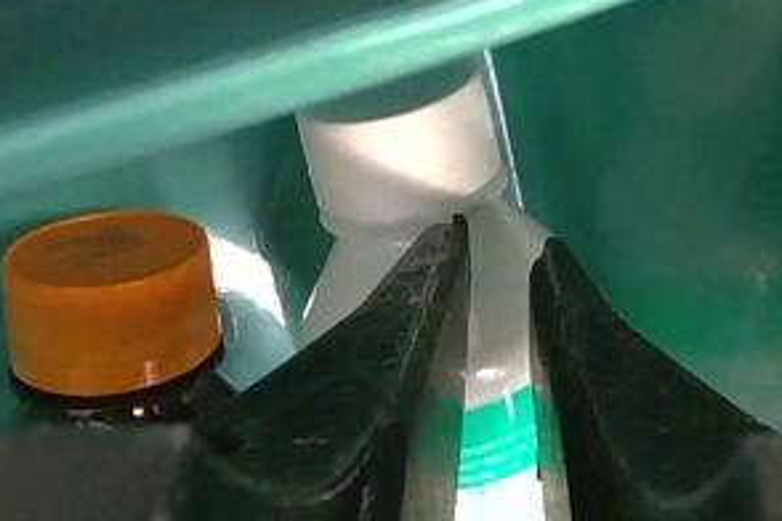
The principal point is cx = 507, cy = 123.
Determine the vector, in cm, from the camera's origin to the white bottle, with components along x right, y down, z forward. [-1.7, 0.8, 15.7]
